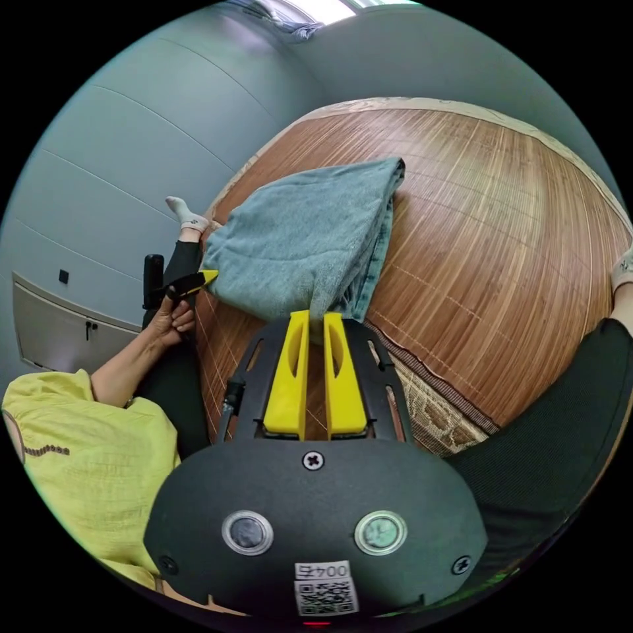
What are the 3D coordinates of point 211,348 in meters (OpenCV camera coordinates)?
(-0.283, 0.072, 0.449)

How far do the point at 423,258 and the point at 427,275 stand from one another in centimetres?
2.5

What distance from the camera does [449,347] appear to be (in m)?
0.187

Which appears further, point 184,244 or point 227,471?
point 184,244

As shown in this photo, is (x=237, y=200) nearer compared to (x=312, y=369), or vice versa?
(x=312, y=369)

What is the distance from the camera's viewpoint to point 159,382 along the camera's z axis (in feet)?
1.209

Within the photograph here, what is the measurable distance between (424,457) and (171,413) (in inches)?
21.07

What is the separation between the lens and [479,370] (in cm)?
16.1

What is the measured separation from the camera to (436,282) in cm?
20.4

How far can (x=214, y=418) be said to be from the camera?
0.394 metres

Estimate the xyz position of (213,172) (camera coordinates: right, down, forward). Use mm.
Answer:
(-733, -1056, 935)

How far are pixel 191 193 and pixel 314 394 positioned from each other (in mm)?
1501

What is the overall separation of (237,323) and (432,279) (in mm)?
387

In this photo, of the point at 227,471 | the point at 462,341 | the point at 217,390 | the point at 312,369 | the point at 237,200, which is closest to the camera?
the point at 227,471

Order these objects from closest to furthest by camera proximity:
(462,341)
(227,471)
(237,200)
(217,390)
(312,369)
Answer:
(227,471)
(462,341)
(312,369)
(217,390)
(237,200)

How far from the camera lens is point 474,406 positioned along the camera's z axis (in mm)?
154

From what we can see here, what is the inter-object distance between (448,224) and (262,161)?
2.675 ft

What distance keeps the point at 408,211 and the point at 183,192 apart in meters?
1.452

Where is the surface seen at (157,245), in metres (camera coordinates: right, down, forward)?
(-1.152, -0.545, 0.967)

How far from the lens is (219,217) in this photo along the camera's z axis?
626 millimetres

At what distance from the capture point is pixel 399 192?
0.831 ft

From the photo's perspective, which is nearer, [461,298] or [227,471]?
[227,471]

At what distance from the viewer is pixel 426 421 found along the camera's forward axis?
0.181 metres
